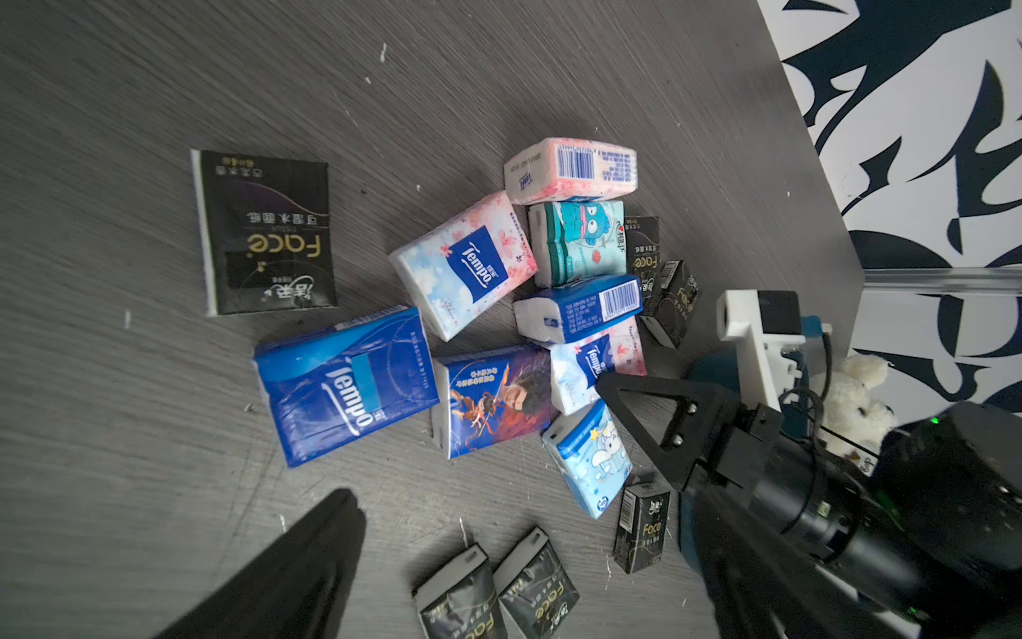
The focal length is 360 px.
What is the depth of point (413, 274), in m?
0.18
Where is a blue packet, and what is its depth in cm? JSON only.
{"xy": [346, 380], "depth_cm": 16.7}
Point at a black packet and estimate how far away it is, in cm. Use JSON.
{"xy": [537, 591], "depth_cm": 24.9}
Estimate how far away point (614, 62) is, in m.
0.29
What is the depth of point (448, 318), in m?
0.20
